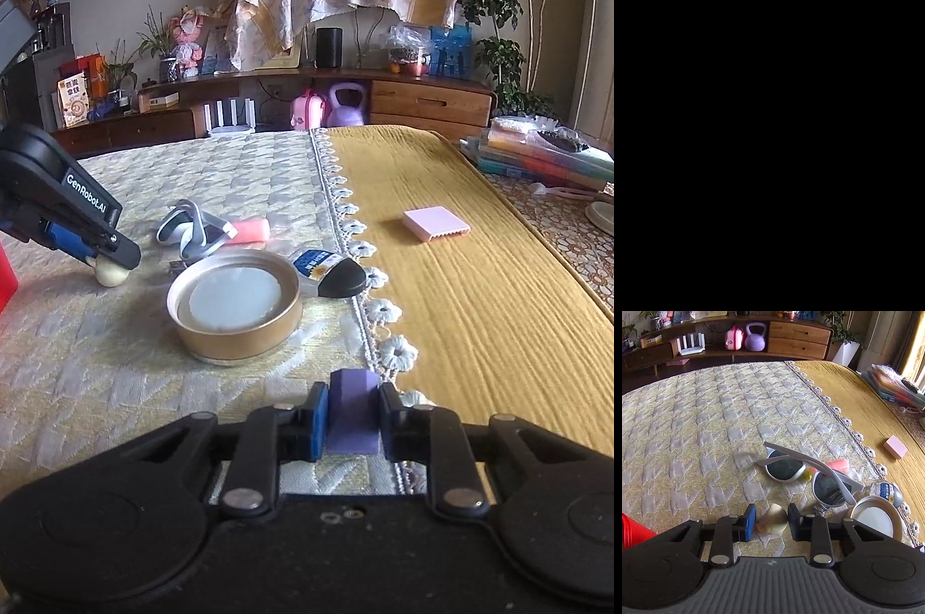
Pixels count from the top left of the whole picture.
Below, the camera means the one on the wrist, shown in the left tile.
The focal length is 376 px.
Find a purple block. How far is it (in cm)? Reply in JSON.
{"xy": [352, 414], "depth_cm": 12.3}
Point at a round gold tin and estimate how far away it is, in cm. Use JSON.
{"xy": [234, 306], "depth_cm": 19.2}
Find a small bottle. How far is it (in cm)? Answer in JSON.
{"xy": [330, 271], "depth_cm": 22.7}
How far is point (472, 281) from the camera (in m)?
0.251
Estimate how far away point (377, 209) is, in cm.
32.9
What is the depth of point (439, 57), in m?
1.447
